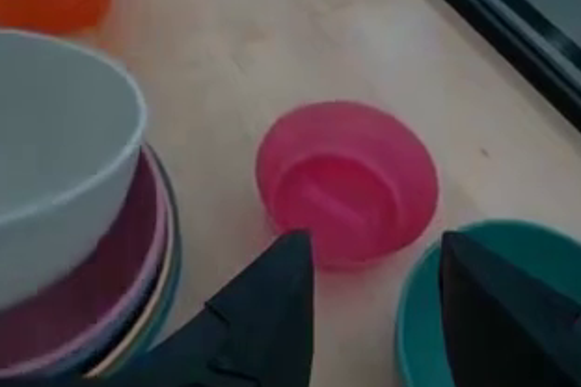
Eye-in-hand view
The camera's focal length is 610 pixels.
Between the pink-red bowl at (345, 162) and the teal bowl at (542, 252), the greater distance from the camera belongs to the pink-red bowl.
A gripper closing on the pink-red bowl at (345, 162) needs an opening of about 11.4 centimetres.
